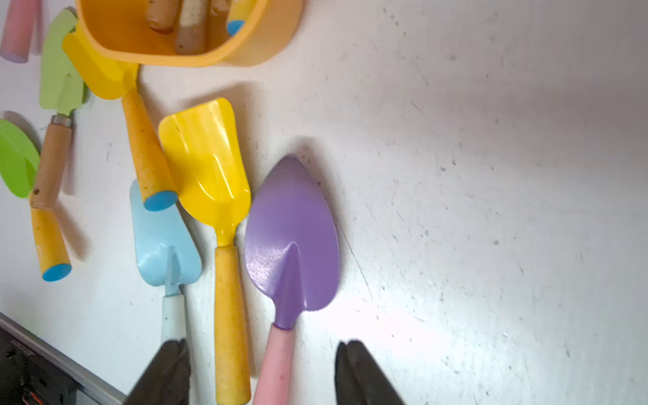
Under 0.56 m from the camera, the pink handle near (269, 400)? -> Yes
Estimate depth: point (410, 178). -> Maybe 0.221 m.
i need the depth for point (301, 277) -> Roughly 0.246 m.
